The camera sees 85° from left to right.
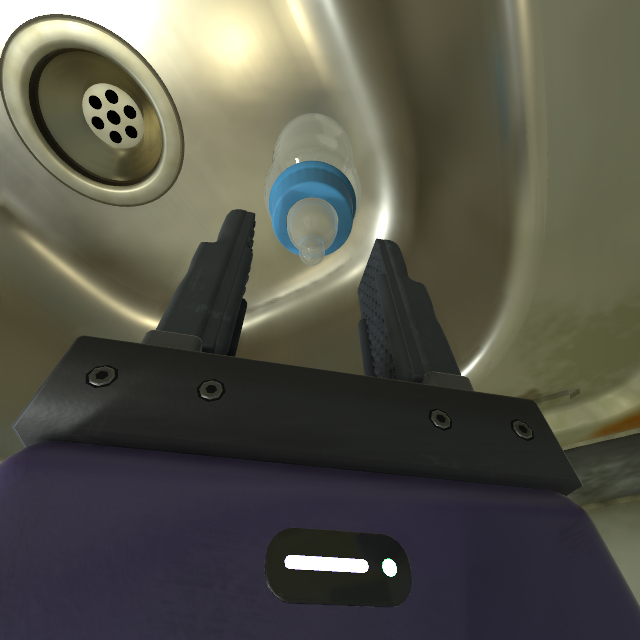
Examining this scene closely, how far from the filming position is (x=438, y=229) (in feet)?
0.73

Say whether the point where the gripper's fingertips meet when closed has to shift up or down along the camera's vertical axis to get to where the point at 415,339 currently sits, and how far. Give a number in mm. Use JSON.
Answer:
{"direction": "down", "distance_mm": 34}

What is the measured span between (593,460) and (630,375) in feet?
0.26

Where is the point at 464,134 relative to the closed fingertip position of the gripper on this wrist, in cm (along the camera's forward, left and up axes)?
(-0.1, -6.6, 5.1)

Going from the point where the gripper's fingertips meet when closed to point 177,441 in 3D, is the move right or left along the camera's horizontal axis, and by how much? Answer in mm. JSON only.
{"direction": "left", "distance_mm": 18}

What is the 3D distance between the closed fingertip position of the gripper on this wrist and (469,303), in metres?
0.10

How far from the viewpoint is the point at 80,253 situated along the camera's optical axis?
0.31 meters

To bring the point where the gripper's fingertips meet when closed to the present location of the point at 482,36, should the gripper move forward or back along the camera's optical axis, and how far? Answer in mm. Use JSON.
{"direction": "back", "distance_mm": 44}

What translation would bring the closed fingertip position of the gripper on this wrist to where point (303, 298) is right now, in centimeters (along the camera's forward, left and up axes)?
(17.8, 1.2, -0.8)

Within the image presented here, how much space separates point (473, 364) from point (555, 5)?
14.7 centimetres

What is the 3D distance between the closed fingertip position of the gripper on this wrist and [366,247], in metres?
0.16

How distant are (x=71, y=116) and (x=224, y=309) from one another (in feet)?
0.89

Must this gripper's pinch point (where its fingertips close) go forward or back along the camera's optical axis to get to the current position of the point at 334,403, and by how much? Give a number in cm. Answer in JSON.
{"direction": "back", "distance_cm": 8.6}

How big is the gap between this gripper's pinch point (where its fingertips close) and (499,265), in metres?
0.09

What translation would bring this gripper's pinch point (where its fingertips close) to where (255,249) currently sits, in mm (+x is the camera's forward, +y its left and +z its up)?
(157, 53, 34)

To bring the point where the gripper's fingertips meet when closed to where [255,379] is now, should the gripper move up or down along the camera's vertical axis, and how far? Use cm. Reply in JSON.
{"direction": "down", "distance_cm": 3.9}

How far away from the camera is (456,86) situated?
0.14 m

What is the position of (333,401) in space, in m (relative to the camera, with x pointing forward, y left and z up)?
(0.065, -0.003, -0.015)

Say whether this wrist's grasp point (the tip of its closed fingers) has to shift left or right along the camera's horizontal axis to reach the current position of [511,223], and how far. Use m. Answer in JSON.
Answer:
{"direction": "right", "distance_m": 0.081}

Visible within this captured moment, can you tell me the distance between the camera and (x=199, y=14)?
206 mm
